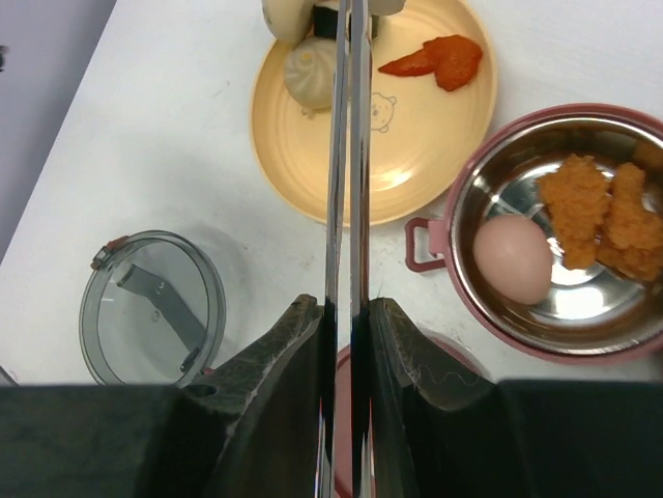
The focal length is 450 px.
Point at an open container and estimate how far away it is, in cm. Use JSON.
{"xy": [449, 259], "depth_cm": 27.2}
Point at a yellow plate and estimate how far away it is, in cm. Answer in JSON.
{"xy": [414, 156], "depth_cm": 34.6}
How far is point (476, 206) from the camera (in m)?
0.297
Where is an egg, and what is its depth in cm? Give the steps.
Position in the image: (513, 257)
Edge pixels: (494, 217), (537, 303)
Span in pixels = √((537 − 494)² + (303 − 217)²) = 96 px
True span ≈ 6.0 cm
Distance = focal length × true span / span in pixels = 450 × 6.0 / 96 = 28.1 cm
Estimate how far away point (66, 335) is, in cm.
47.4
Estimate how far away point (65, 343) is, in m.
0.474
